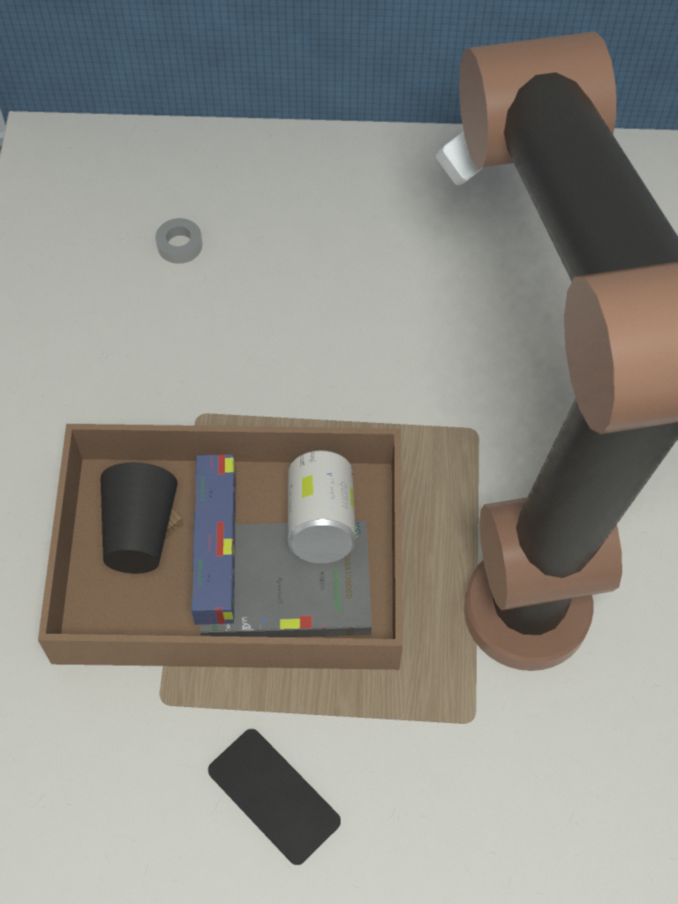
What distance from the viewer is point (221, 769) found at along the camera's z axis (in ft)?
4.494

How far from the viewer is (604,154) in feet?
3.313

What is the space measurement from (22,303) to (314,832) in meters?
0.761

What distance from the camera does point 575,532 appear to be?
3.731ft

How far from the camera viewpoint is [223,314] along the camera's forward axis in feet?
5.425

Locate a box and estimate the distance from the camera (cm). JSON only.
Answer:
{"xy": [214, 540], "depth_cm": 142.8}

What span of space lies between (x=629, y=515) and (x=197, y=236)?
649 millimetres

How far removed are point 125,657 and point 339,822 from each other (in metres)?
0.286

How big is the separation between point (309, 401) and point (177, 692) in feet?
1.288

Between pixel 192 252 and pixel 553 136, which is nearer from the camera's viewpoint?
pixel 553 136

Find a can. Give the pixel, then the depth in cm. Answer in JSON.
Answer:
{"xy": [320, 507], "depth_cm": 141.6}

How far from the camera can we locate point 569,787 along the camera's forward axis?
1.371 m

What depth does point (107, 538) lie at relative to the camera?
1.401m

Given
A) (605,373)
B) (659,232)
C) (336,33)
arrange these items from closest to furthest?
(605,373)
(659,232)
(336,33)

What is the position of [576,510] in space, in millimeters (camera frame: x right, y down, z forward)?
(198, 49, 1093)

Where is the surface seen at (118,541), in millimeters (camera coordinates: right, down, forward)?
(-234, 95, 1390)

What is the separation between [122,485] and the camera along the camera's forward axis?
1.415 m

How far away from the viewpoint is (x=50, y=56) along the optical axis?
172.0cm

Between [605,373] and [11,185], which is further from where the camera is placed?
[11,185]
